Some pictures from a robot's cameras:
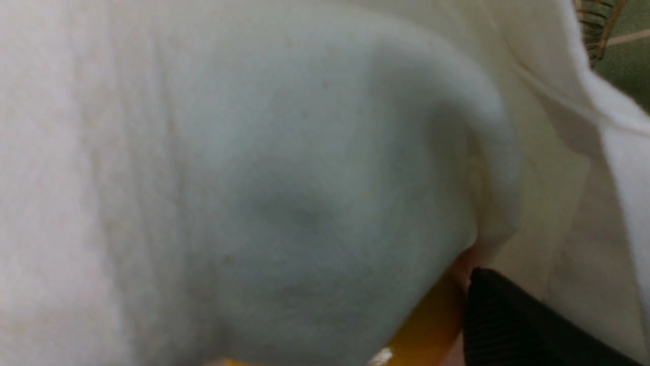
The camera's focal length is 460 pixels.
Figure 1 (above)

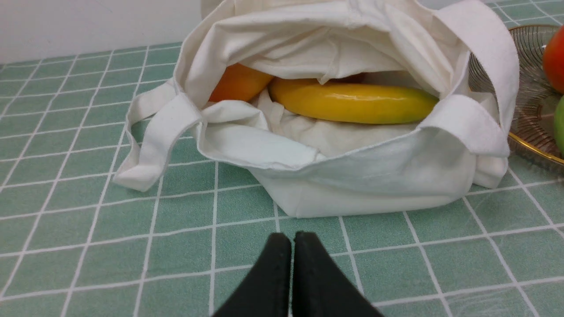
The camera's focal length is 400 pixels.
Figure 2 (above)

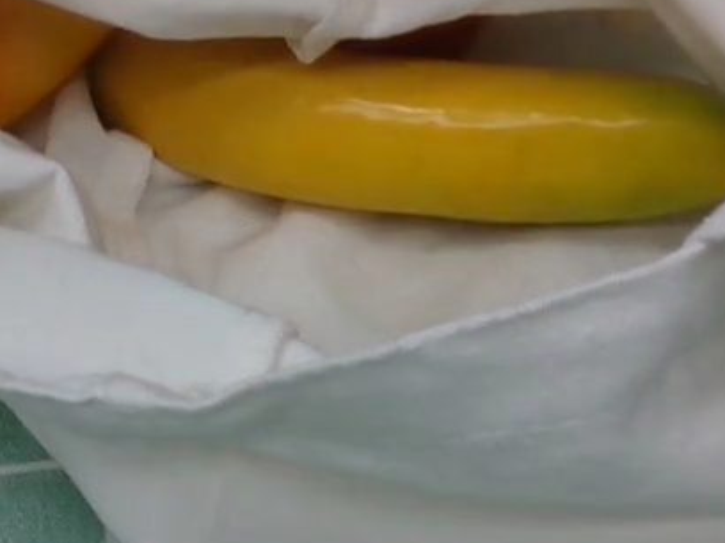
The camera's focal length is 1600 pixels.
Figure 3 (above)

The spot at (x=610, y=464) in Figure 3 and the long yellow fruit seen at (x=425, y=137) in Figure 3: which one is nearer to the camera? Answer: spot at (x=610, y=464) in Figure 3
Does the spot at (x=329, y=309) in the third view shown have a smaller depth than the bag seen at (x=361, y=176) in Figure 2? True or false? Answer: false
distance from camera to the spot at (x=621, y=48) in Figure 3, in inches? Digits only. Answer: 14.2
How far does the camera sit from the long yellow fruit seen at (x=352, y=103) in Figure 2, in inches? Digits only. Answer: 13.6
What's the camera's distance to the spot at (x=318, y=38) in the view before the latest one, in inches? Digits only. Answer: 12.0
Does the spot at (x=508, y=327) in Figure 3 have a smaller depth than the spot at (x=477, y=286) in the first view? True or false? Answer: false
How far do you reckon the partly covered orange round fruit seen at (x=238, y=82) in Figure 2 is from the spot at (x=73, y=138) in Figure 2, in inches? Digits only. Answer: 7.4
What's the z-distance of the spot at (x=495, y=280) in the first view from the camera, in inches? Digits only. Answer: 4.2
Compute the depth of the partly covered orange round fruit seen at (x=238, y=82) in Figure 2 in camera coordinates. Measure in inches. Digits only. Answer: 13.8
